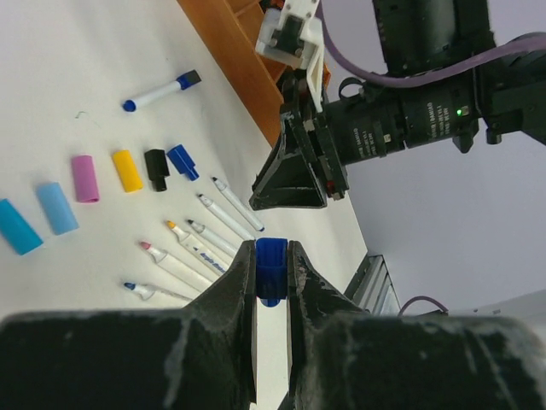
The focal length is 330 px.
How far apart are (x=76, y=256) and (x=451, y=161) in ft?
2.16

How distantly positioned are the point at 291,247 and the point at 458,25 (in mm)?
202

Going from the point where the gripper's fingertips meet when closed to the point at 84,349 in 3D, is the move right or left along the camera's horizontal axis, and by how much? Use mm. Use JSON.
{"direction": "left", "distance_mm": 16}

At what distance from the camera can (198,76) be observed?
0.34 m

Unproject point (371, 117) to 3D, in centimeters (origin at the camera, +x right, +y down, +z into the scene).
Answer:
(7.4, -6.9, 26.3)

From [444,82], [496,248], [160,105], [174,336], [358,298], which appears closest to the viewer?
[174,336]

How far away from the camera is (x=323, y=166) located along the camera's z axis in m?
0.28

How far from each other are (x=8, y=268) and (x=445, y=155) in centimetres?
68.7

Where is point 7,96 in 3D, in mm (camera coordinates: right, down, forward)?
(-161, -64, 195)

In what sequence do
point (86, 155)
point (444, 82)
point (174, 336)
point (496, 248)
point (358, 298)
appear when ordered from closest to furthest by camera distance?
point (174, 336)
point (86, 155)
point (444, 82)
point (358, 298)
point (496, 248)

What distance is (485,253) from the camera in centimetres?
67.3

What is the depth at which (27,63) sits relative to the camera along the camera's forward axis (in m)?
0.21

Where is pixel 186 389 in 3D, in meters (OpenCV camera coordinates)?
(-0.010, 0.020, 0.036)

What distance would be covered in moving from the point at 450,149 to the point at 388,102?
462mm

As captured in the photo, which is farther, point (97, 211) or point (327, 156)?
point (327, 156)

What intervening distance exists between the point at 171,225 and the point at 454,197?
596 mm

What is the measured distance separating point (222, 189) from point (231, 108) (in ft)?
0.38

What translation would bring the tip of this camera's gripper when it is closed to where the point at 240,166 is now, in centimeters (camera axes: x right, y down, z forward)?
(-4.1, -6.3, 23.4)

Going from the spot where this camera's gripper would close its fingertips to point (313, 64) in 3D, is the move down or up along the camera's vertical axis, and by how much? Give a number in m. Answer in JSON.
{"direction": "up", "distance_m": 0.119}

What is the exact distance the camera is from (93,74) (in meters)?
0.25

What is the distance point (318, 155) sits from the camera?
0.908ft

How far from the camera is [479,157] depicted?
63.0 cm

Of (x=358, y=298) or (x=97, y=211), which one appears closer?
(x=97, y=211)

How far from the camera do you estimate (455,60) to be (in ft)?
0.76

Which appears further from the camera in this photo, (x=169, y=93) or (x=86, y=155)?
(x=169, y=93)

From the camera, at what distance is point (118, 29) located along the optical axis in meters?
0.28

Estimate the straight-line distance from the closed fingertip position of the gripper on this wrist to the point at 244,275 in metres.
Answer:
0.05
